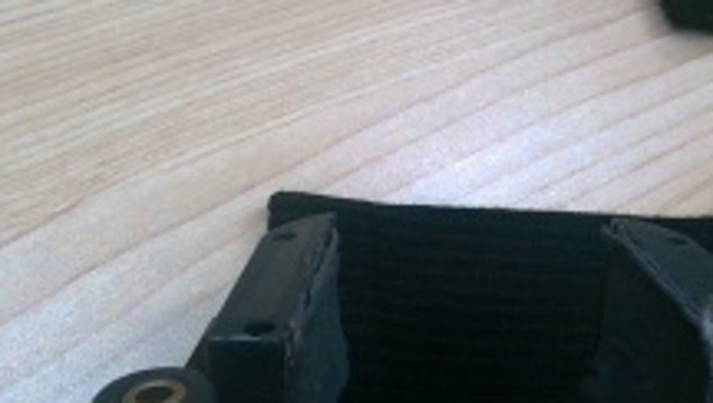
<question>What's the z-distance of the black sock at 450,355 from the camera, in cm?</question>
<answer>10.6</answer>
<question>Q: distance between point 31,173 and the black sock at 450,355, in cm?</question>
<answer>8.8</answer>
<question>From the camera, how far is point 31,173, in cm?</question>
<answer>14.1</answer>
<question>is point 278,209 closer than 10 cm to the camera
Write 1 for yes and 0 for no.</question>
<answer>0</answer>
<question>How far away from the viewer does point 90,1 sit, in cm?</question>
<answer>16.6</answer>
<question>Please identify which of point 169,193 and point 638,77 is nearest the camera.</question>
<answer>point 169,193</answer>
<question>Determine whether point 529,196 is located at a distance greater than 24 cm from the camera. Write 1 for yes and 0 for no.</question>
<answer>0</answer>
